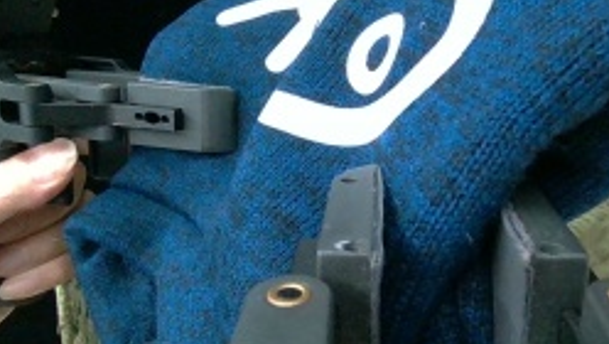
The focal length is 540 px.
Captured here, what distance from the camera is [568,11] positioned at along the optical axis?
0.257ft

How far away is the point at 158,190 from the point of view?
0.214 meters

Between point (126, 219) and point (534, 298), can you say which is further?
point (126, 219)

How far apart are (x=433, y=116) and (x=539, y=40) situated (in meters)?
0.021

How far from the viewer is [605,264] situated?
0.236 metres

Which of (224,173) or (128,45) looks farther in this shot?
(128,45)

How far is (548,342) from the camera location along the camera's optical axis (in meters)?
0.070

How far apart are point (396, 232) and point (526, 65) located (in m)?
0.033

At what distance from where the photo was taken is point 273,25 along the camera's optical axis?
21.4cm

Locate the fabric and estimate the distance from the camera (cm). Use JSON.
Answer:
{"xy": [433, 121], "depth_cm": 8.9}

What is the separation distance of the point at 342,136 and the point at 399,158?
2.3cm

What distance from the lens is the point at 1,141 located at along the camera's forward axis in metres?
0.211

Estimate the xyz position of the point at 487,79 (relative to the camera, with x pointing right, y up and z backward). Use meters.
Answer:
(0.030, 0.015, -0.083)

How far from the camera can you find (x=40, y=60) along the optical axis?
0.254 m

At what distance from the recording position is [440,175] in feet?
0.269

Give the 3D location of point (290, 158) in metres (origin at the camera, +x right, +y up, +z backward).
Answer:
(-0.003, 0.003, -0.122)

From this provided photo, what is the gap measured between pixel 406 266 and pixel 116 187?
0.168 meters

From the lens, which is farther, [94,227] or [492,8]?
[94,227]
